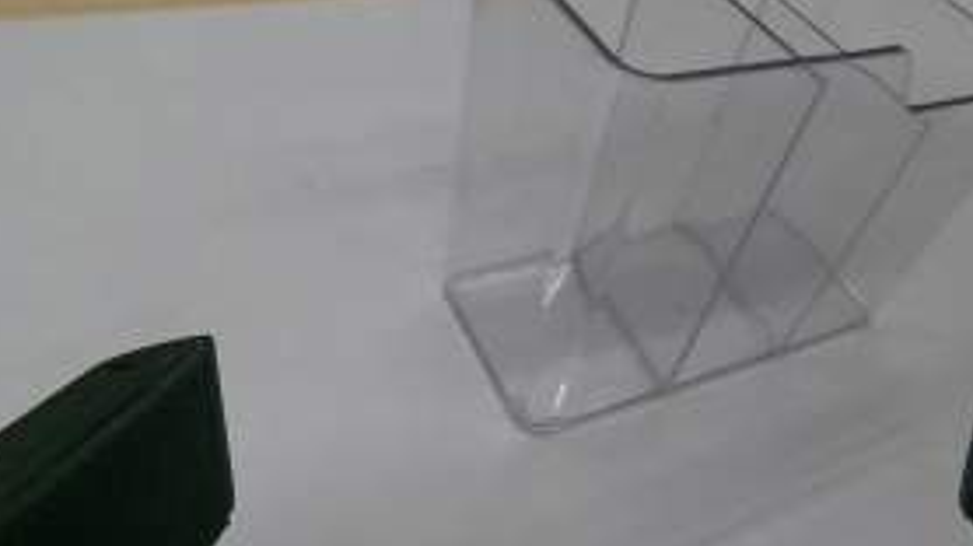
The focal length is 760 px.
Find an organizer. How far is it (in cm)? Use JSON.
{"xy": [750, 106], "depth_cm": 12.9}
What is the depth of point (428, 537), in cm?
16.9
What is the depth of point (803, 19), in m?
0.18
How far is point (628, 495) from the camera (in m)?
0.18
